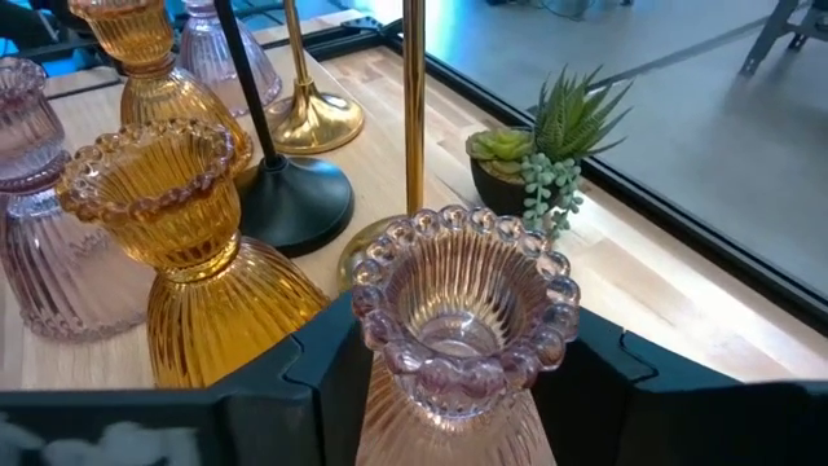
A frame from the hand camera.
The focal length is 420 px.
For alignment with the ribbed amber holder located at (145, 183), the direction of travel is left.
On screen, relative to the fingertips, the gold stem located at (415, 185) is higher.
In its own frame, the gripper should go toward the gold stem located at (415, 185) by 9 mm left and 18 mm up.
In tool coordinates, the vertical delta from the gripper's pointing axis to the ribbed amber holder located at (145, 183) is 30 mm up.
